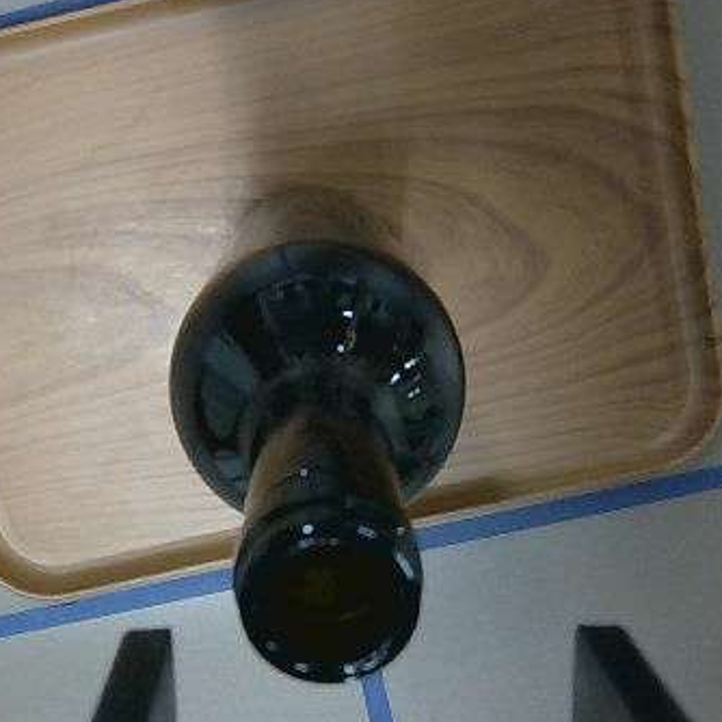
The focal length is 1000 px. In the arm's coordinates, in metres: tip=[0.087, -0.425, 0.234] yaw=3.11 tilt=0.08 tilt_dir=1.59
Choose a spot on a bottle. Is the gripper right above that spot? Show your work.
Bottle: at (318, 370)
Going straight down, the gripper lands at: (366, 648)
Offset right in the picture ≈ -0.006 m
Offset up in the picture ≈ 0.033 m
Picture right, in the arm's axes = (cos(yaw), sin(yaw)) = (cos(3.11), sin(3.11)) = (-1.000, 0.032)
Picture up, in the arm's axes = (-sin(yaw), cos(yaw)) = (-0.032, -1.000)
Move = offset right * picture right + offset up * picture up = -0.006 * (-1.000, 0.032) + 0.033 * (-0.032, -1.000) = (0.005, -0.033) m
New position = tip + move = (0.087, -0.425) + (0.005, -0.033) = (0.092, -0.458) m
Length of the move = sqrt(0.005^2 + (-0.033)^2) = 0.033 m
Lined up (within 0.02 m)? 0.033 >= 0.02, so no
